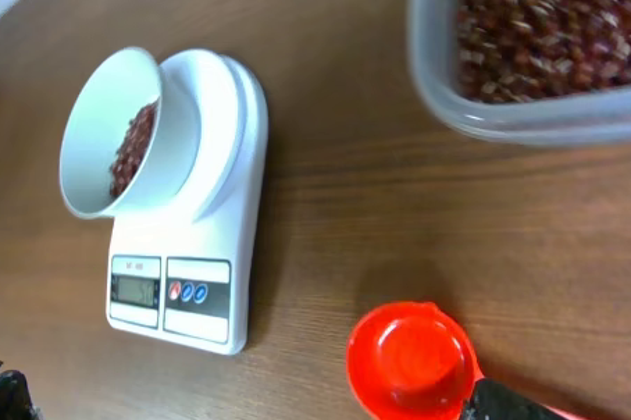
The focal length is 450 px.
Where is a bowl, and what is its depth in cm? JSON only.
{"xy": [128, 85], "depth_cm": 34.3}
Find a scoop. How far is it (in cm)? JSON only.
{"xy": [413, 365], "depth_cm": 22.0}
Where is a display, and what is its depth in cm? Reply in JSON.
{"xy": [135, 288], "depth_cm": 36.4}
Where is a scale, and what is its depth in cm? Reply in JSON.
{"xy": [181, 246], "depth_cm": 33.1}
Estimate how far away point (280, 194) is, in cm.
31.1
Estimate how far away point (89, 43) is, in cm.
55.3
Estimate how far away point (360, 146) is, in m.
0.277
